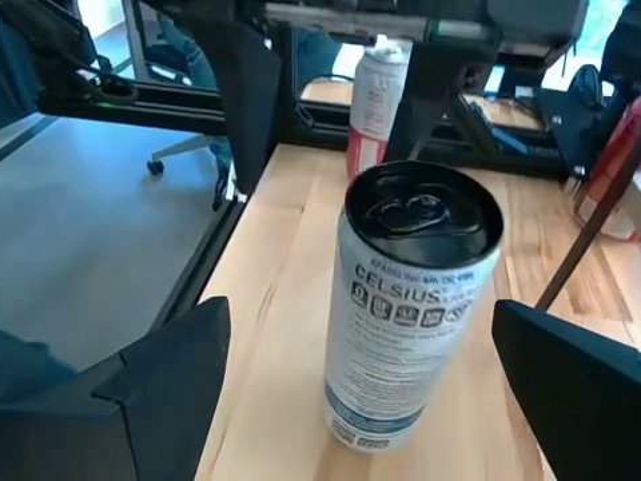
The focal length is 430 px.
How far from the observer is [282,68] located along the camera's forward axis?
42.1 cm

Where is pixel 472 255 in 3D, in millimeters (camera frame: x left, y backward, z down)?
(-46, -130, 5)

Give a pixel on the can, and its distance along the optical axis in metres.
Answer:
(410, 314), 0.141 metres

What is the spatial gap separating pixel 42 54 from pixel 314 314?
0.402 meters

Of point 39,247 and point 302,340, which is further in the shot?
point 39,247

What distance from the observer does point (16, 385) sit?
1.940 feet

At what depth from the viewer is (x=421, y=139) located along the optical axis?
0.581ft

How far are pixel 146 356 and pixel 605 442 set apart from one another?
7.8 centimetres

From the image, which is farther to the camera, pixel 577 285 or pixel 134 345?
pixel 577 285

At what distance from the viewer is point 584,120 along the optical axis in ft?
1.575

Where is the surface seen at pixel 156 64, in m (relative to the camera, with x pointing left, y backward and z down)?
(0.593, -1.577, -0.638)

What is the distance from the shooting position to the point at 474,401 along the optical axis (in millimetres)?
261

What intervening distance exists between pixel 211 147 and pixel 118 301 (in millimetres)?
604

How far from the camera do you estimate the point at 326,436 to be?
0.243 metres

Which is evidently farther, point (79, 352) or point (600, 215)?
point (79, 352)

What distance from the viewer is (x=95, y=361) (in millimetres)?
1178

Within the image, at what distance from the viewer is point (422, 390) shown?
0.177 meters

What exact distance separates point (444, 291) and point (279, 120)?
1.176 ft
